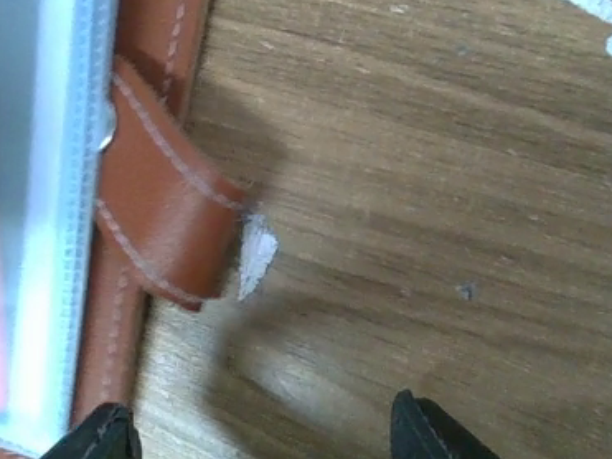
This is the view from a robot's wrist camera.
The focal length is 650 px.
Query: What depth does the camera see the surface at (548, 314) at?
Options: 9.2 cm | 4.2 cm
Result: 9.2 cm
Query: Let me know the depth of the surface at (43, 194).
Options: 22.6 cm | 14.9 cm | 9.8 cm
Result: 9.8 cm
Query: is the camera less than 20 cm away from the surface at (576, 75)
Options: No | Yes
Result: Yes
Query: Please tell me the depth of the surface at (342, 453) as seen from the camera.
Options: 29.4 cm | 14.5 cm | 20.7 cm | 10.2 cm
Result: 10.2 cm
